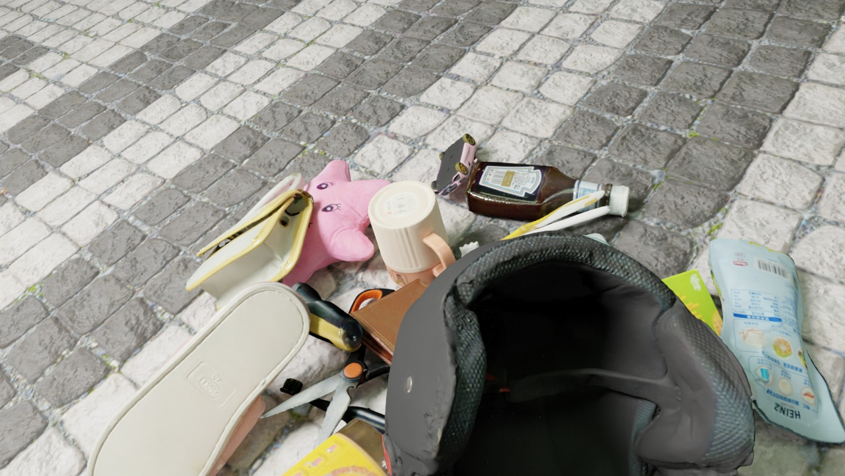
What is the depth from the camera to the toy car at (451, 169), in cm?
81.9
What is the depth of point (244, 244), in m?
0.72
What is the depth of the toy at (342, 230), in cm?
78.3
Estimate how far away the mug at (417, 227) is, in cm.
69.8
